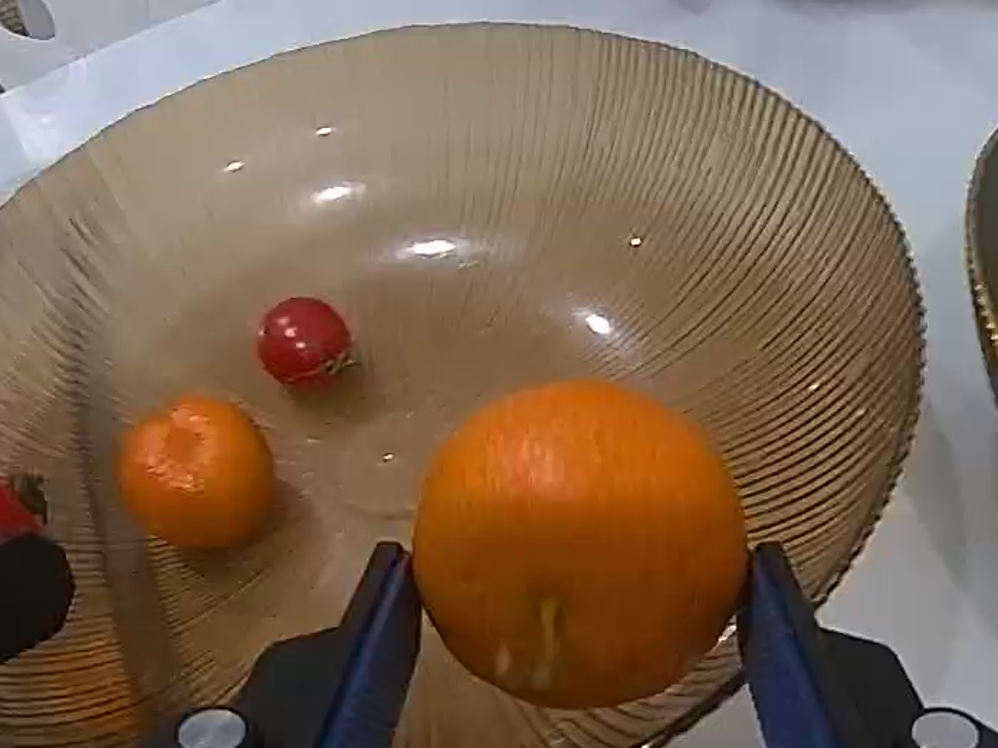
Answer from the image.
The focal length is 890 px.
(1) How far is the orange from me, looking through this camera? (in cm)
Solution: ~10.0 cm
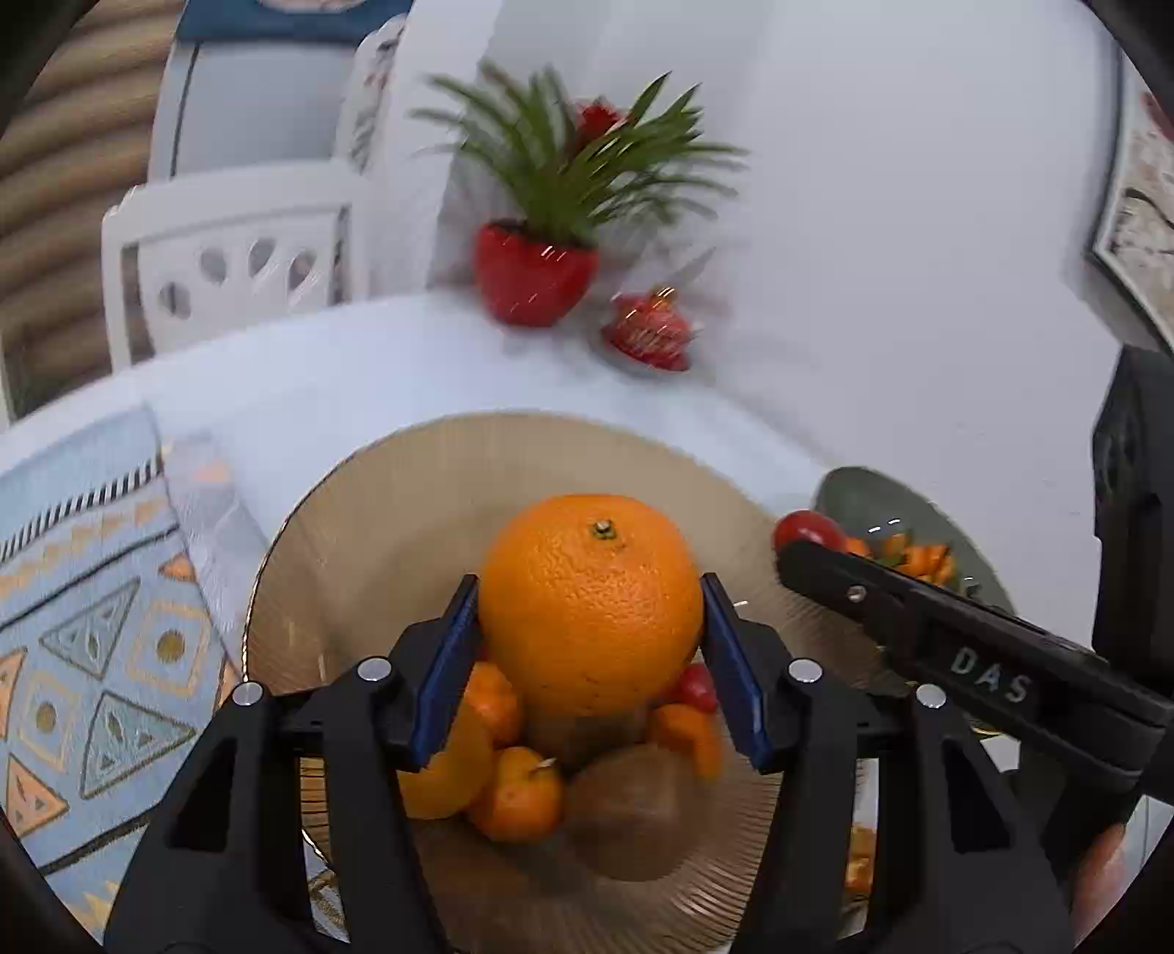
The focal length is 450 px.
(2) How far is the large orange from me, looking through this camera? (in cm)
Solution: ~8.9 cm
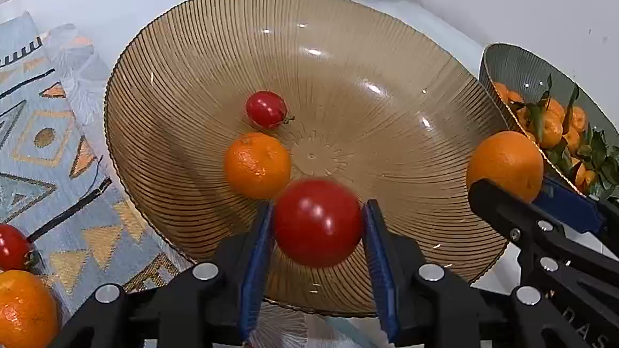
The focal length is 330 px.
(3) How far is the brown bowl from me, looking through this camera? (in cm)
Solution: ~22.4 cm
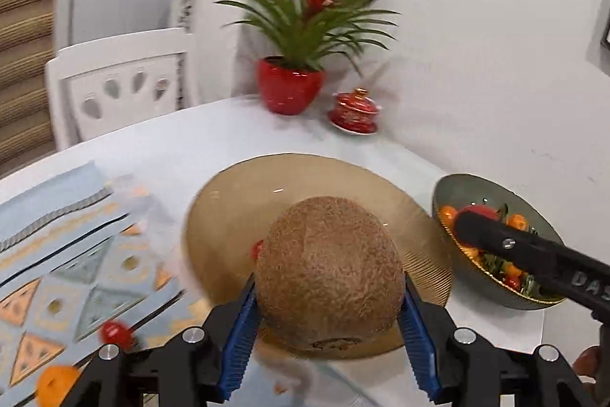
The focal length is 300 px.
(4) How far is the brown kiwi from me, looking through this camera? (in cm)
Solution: ~8.4 cm
